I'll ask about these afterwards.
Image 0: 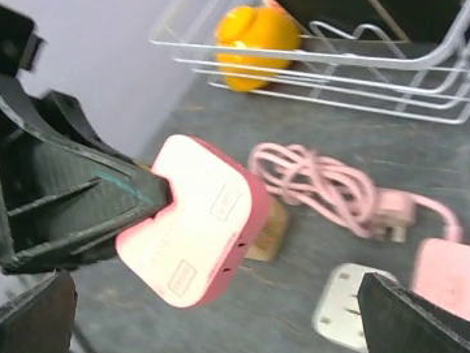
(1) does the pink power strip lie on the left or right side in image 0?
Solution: right
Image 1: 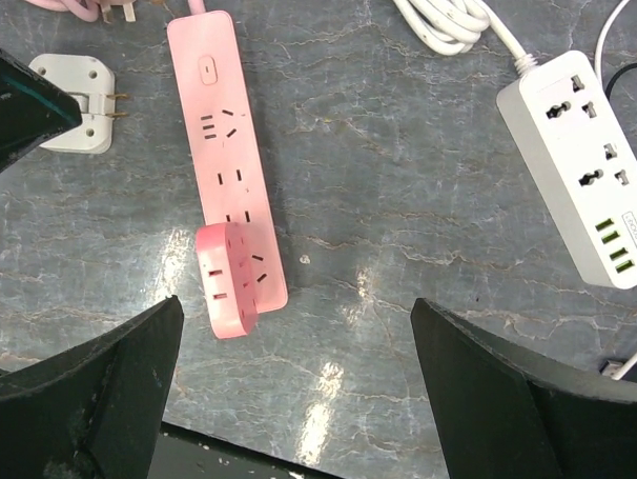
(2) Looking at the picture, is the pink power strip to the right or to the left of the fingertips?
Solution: left
